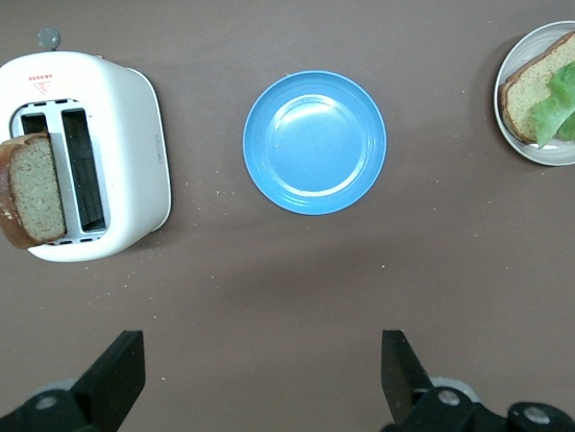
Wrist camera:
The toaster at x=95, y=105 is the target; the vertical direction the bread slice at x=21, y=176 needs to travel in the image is up.
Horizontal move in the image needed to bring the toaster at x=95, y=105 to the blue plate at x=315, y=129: right.
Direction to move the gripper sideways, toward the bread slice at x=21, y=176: left.
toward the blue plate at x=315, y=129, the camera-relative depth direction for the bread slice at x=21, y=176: farther
